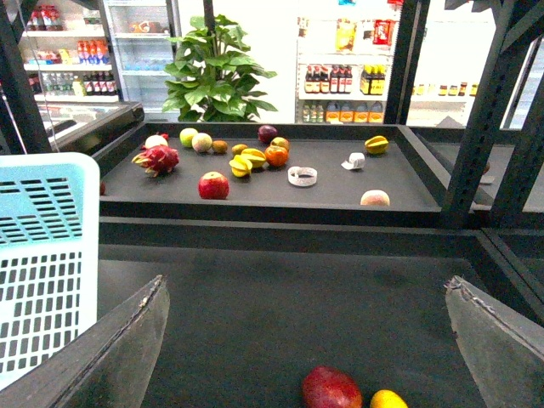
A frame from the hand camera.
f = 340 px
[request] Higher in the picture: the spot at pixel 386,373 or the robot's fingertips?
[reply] In the picture, the robot's fingertips appear higher than the spot at pixel 386,373.
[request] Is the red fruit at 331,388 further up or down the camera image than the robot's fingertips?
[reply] The red fruit at 331,388 is further down in the camera image.
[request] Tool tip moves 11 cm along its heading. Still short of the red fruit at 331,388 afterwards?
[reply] Yes
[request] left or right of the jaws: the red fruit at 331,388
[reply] It's right for the red fruit at 331,388.
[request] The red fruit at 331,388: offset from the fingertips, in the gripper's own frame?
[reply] Move the gripper 7.4 cm right, 39.0 cm down and 20.8 cm forward.
